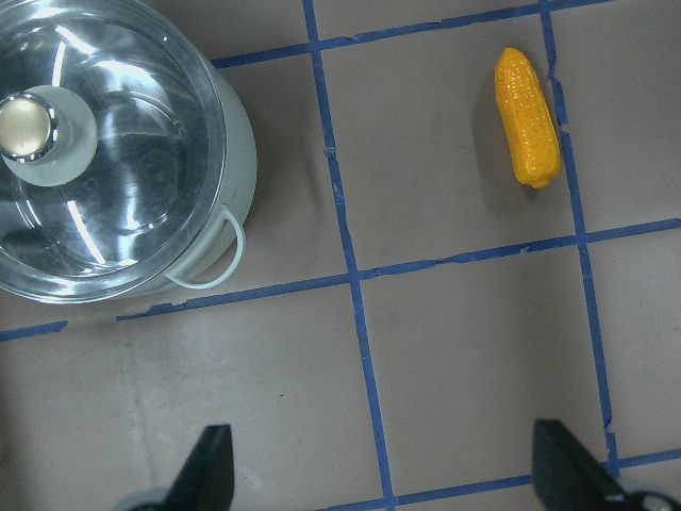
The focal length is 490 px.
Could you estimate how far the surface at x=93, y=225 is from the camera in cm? 37.2 centimeters.
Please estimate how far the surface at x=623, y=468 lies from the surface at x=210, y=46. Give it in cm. 59.5 centimeters.
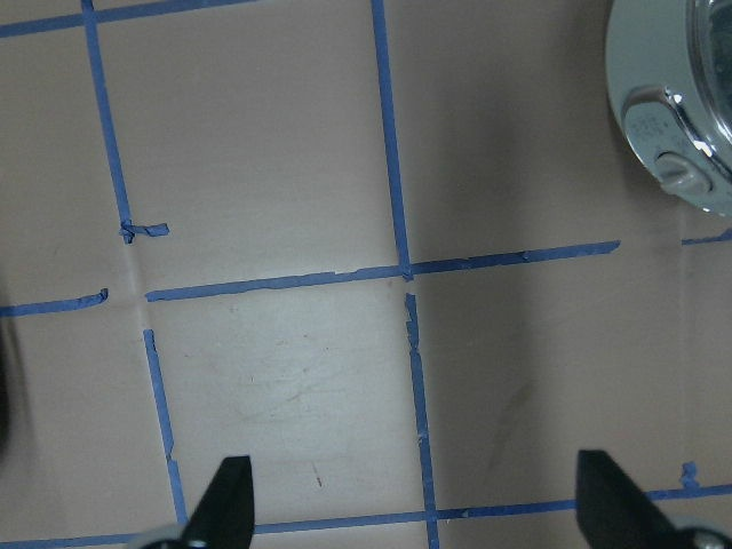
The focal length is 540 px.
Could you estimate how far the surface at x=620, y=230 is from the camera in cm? 47.7 centimeters.
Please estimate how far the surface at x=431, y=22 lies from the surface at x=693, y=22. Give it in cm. 19.8 centimeters.
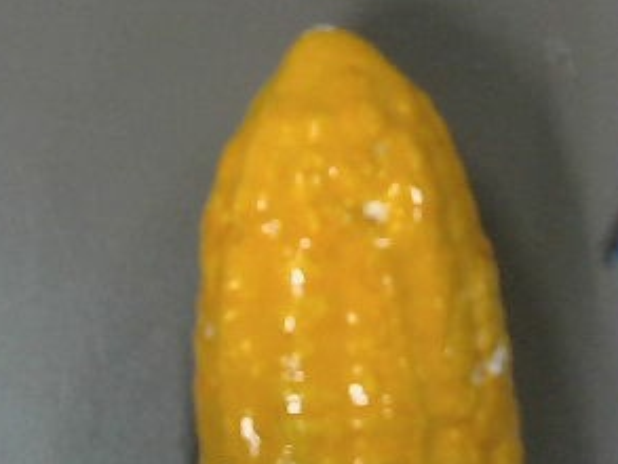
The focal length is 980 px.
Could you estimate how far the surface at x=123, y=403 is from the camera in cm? 14.4 centimeters.
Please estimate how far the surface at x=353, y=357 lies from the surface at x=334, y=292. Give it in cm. 0.7 centimeters.
